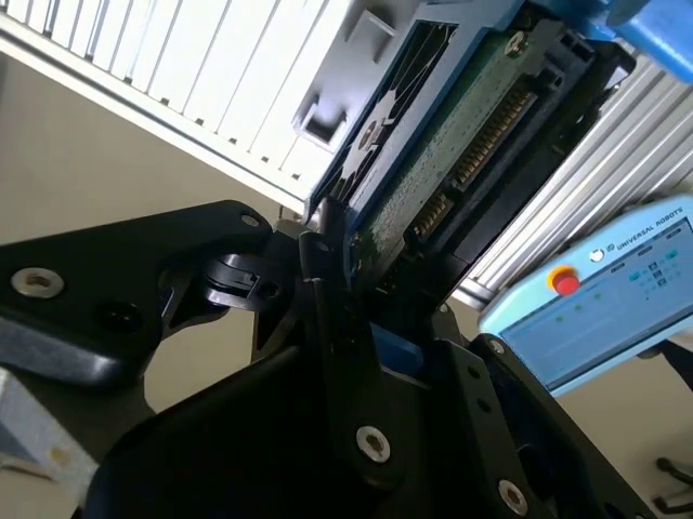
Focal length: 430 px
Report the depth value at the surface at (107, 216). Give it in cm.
141.4 cm
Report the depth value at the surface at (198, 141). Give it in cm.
48.9 cm
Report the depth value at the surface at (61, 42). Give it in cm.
43.4 cm
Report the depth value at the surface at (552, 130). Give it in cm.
9.7 cm
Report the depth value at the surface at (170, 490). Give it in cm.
5.5 cm
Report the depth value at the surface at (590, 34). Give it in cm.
9.2 cm
